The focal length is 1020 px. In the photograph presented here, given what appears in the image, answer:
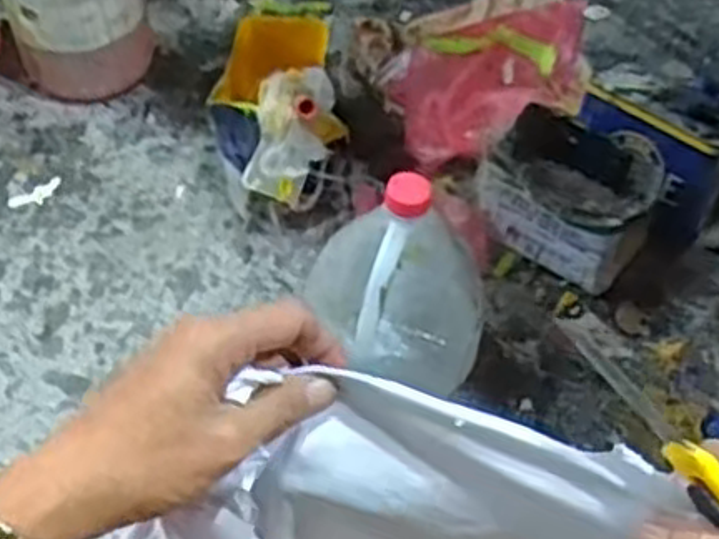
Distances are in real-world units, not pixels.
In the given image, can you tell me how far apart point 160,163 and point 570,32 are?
498mm

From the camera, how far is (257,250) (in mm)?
1115

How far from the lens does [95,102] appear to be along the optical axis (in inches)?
48.96

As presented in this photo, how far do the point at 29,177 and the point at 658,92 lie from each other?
0.706 m

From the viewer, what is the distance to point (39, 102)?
4.070 feet

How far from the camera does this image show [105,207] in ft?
3.821

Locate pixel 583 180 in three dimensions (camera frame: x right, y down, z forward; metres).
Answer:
(0.244, -0.097, 1.100)

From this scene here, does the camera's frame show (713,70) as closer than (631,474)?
No

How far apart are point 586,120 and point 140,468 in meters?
0.819

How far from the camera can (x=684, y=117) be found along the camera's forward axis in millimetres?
1056

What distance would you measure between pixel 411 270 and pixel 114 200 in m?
0.416

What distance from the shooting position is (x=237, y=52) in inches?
44.89

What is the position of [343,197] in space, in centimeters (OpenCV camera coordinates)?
(-1.7, -8.2, 116.3)

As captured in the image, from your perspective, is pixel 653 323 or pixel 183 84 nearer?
pixel 653 323

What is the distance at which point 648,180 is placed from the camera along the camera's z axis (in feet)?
3.473

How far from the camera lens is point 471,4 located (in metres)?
1.301

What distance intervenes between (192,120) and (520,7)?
420 mm

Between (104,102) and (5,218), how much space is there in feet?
0.633

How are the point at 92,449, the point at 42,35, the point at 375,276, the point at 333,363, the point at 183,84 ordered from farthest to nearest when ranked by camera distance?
the point at 183,84 > the point at 42,35 > the point at 375,276 > the point at 333,363 > the point at 92,449

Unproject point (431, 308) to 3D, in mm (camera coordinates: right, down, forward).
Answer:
(66, 35, 918)

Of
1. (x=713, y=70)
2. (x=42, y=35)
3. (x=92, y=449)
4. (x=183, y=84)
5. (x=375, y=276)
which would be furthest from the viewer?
(x=183, y=84)

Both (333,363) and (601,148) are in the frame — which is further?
(601,148)

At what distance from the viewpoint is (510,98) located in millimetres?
1138
